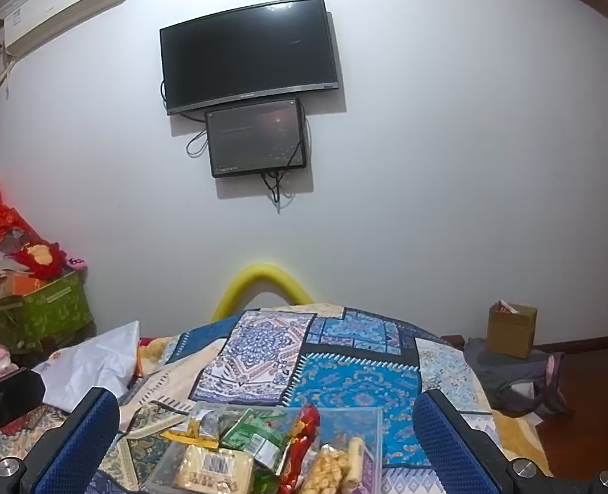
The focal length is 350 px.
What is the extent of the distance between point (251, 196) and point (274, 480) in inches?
49.53

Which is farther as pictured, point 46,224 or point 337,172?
point 46,224

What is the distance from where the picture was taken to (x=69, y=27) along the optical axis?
133.9 cm

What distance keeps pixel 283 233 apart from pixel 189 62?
0.84m

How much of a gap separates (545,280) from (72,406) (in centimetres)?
195.0

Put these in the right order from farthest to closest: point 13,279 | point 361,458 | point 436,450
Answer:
point 13,279
point 361,458
point 436,450

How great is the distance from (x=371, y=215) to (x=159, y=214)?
0.94m

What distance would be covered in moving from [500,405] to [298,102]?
1403mm

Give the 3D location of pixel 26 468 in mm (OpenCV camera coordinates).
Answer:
(-63, 49, 50)

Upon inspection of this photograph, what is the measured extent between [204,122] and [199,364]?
1.12 metres

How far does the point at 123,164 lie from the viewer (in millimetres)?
1482

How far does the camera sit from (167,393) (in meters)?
0.54

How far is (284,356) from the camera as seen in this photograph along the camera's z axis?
629 millimetres

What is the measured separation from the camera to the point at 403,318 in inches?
59.72

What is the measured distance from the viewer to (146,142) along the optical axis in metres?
1.46

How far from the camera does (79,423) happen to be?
72 millimetres

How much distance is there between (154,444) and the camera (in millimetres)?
453

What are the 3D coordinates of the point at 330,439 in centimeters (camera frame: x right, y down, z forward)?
(4.1, 25.3, 42.0)

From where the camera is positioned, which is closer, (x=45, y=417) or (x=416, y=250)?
(x=45, y=417)

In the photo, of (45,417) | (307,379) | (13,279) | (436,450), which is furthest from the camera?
(13,279)

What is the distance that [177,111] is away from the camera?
1337mm

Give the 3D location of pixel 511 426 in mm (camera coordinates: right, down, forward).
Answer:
(322, 251, 412)

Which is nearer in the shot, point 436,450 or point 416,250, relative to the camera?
point 436,450
